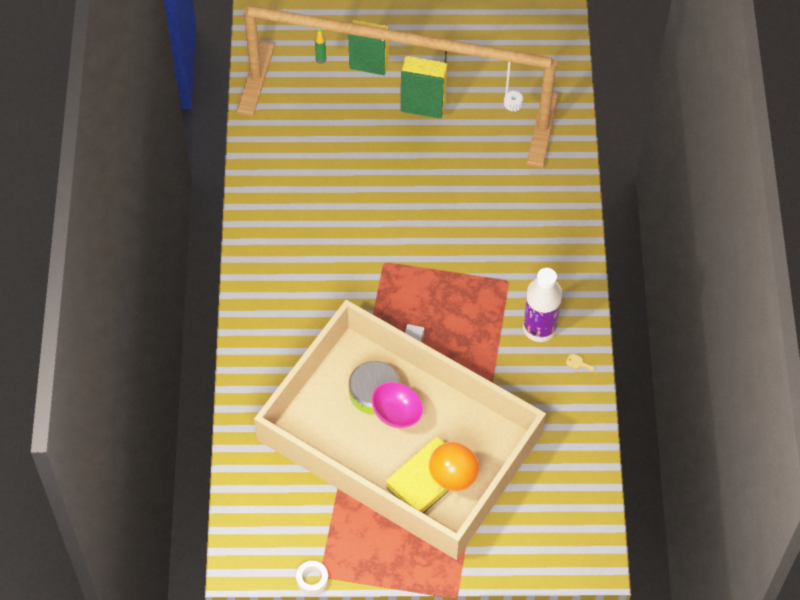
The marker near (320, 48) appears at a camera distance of 3.29 metres.
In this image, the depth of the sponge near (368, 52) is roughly 3.28 metres.
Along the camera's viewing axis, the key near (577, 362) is 3.13 metres out.
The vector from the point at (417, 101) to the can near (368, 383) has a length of 0.55 metres.
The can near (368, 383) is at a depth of 3.07 metres.
